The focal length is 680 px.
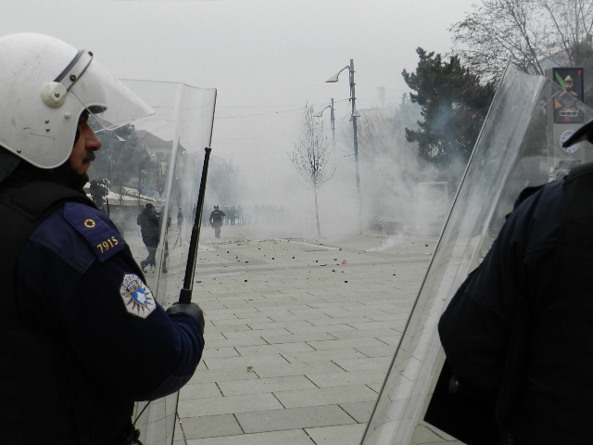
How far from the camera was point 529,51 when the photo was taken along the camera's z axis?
81.8 ft

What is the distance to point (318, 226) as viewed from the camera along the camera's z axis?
98.3 feet

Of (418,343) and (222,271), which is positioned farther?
(222,271)

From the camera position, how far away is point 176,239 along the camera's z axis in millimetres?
2145

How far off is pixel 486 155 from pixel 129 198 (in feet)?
3.59

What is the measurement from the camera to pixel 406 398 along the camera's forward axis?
6.55 ft

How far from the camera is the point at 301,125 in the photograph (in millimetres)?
37938

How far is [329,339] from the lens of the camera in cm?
641

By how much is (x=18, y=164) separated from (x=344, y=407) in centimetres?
318

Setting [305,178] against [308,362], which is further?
[305,178]

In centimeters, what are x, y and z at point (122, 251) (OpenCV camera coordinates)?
(-39, 7, 153)

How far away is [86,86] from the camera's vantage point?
5.84 feet

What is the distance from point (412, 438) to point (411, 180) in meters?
37.7

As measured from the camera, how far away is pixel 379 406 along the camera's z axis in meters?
2.11

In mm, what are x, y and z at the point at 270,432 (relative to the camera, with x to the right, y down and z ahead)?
(-152, 1206, 3932)

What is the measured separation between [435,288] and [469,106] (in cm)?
2830

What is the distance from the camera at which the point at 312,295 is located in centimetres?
950

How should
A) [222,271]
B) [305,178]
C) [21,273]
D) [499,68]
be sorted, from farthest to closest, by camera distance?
[305,178]
[499,68]
[222,271]
[21,273]

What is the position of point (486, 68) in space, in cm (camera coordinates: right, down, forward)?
(727, -589, 2611)

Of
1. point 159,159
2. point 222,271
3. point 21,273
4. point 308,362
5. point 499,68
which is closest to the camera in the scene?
point 21,273

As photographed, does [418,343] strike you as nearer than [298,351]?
Yes

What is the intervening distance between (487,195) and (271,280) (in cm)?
969

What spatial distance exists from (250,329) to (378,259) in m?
9.05
